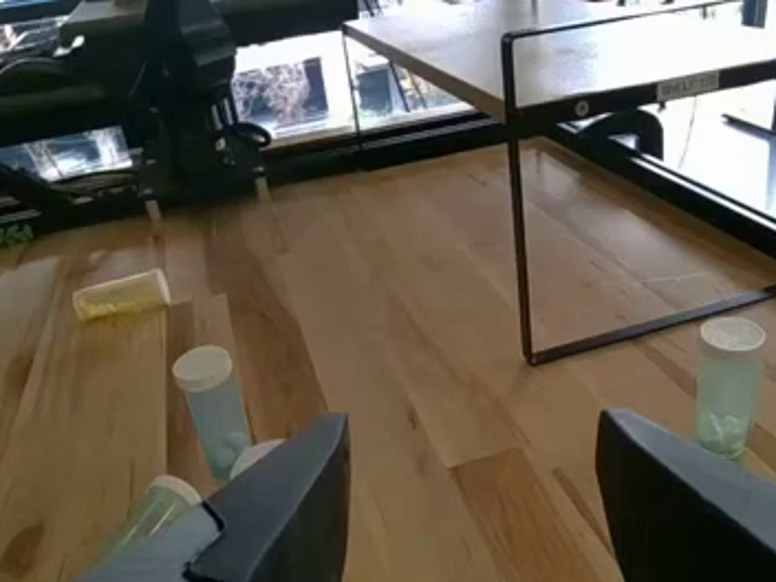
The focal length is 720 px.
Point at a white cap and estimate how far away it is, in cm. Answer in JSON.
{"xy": [206, 362], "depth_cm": 33.4}
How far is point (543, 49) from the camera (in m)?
0.431
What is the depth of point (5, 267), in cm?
61.7
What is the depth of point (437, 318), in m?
0.466
